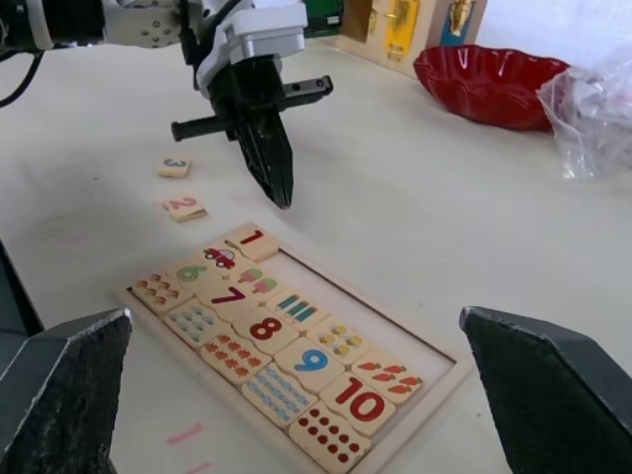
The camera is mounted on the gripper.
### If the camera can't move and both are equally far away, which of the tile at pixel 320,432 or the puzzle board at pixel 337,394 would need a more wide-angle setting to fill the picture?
the puzzle board

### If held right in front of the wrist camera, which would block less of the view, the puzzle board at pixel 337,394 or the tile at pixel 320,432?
the tile

